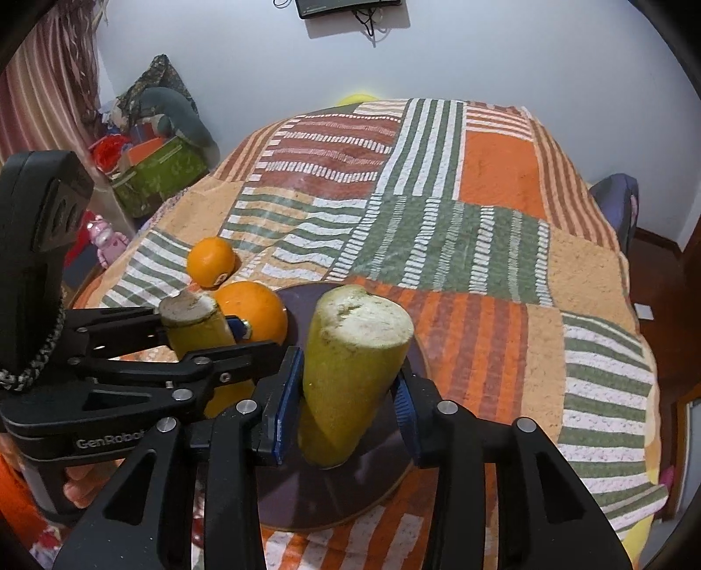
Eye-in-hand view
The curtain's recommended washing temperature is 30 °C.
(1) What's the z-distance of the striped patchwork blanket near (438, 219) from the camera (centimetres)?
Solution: 28 centimeters
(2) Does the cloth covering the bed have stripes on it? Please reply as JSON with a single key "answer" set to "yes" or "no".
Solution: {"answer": "yes"}
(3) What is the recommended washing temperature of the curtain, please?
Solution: 30 °C
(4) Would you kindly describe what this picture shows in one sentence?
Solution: A black gripper holds a pale green and yellow piece of produce with a cut white end over a dark round plate, with orange fruits nearby, on a bed covered with a striped patchwork blanket.
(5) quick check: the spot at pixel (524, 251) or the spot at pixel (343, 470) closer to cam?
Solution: the spot at pixel (343, 470)
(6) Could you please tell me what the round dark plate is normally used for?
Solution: Serving or holding food
